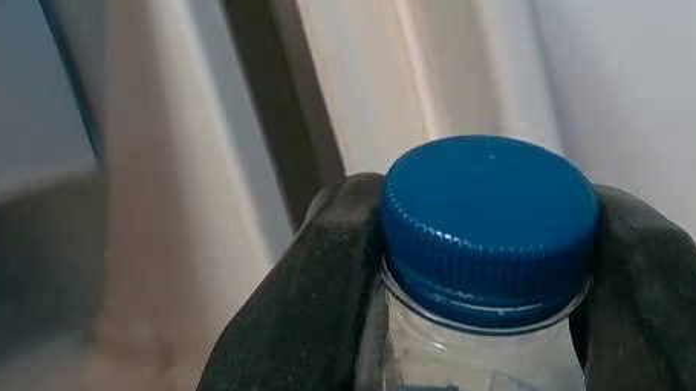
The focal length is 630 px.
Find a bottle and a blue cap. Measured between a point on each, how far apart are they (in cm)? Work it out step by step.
Bottle: at (502, 333), depth ≈ 7.8 cm
Blue cap: at (488, 216), depth ≈ 7.7 cm
Offset across the image ≈ 1.5 cm
Depth offset = 7.8 − 7.7 = 0.1 cm
Distance = √(offset across the image² + depth offset²) = √(1.5² + 0.1²) = 1.5 cm
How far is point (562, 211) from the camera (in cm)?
7.9
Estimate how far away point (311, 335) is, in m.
0.062
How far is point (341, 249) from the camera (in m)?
0.072
